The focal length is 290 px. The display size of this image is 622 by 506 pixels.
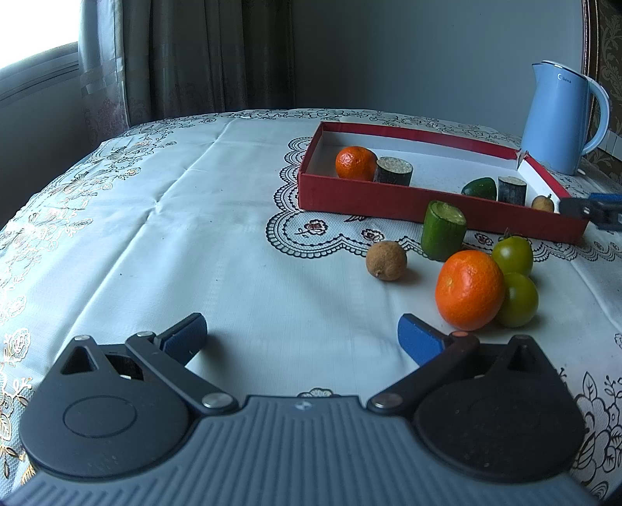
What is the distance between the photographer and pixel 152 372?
71 mm

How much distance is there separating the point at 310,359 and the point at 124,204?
0.818 ft

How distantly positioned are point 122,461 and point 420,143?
16.33 inches

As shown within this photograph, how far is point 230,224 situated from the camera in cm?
22.9

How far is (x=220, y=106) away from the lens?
826 mm

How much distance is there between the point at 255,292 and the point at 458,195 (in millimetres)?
170

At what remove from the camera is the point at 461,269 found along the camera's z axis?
0.137 meters

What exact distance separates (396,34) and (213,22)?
28.04 inches

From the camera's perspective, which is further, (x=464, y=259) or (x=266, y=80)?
(x=266, y=80)

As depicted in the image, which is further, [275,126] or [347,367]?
[275,126]

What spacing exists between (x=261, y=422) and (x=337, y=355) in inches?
3.48

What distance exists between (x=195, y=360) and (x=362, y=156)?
8.50 inches

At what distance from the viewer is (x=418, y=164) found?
33.4 centimetres

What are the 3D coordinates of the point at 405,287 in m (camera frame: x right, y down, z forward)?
(0.065, 0.026, 0.175)

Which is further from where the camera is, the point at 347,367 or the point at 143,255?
the point at 143,255

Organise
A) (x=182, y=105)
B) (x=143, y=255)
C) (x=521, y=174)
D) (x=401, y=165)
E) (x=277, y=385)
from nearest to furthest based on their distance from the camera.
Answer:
(x=277, y=385) < (x=143, y=255) < (x=401, y=165) < (x=521, y=174) < (x=182, y=105)

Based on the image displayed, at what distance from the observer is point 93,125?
0.571 metres

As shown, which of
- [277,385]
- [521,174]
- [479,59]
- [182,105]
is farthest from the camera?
[479,59]

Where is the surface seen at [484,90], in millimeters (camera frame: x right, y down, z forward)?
(730, -631, 876)

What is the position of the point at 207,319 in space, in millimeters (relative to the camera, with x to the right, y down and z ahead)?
(-54, 41, 154)

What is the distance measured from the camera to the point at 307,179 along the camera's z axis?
0.225 metres

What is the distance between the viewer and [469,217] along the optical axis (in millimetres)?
217

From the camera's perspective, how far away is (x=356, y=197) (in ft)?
0.743
